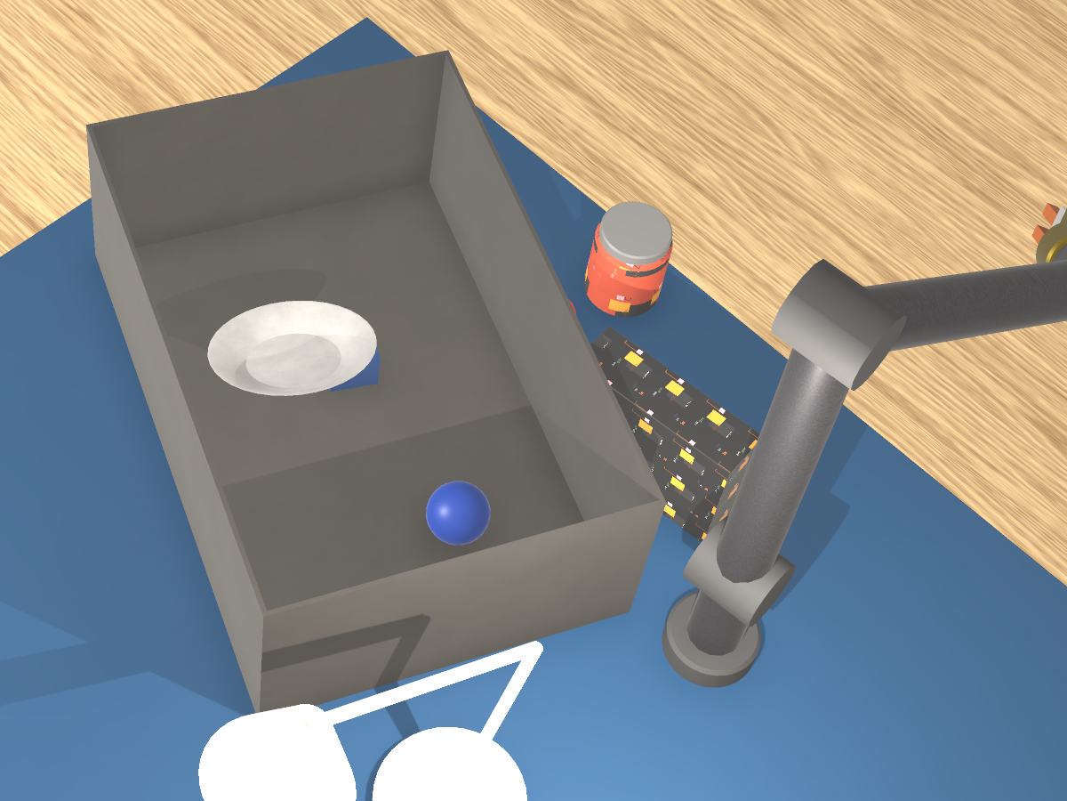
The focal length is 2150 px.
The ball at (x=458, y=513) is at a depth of 7.2 ft.
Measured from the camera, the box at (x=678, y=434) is 7.2 ft away.
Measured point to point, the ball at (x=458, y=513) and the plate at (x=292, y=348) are 0.9 ft apart.
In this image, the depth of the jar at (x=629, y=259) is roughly 7.7 ft.
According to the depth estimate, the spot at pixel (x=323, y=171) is 8.0 ft from the camera.
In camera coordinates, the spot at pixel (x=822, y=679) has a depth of 7.3 ft.
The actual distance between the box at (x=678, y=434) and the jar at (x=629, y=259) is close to 0.8 ft.
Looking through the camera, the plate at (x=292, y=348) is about 7.5 ft away.
